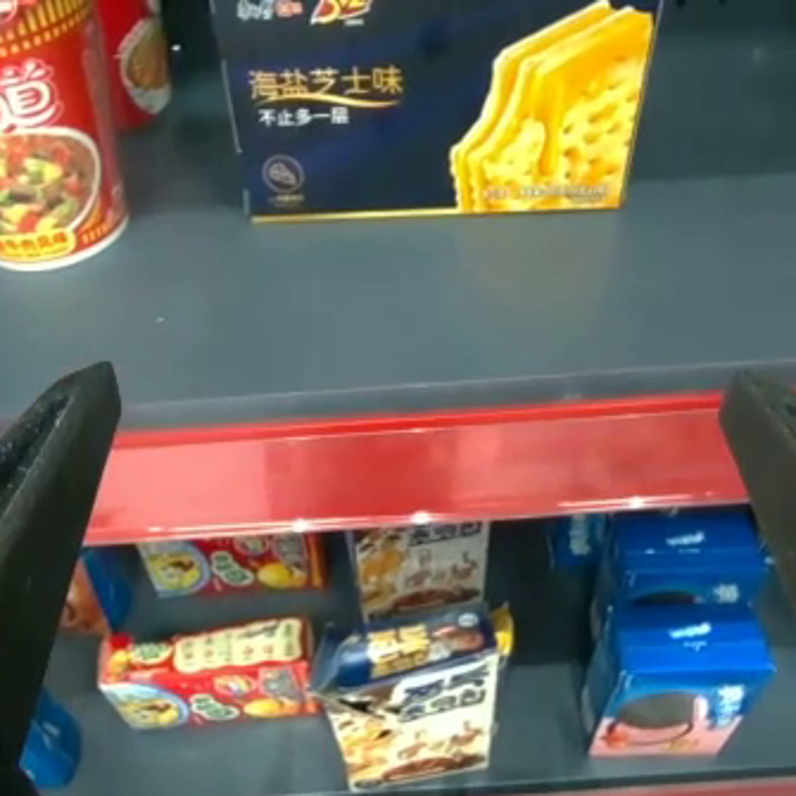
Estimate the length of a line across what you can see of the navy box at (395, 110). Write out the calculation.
Actual span ≈ 16.0 cm
Edges: (229, 110), (642, 110)
Span in the image = 642 - 229 = 413 px
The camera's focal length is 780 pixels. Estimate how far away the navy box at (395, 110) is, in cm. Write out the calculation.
Depth = focal length * actual span / span in the image = 780 * 16.0 / 413 = 30.2 cm
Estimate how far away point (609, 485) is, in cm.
26.3
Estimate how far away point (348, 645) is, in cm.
47.5
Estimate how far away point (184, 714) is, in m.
0.586
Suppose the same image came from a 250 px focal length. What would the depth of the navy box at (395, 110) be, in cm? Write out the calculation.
Depth = focal length * actual span / span in the image = 250 * 16.0 / 413 = 9.7 cm
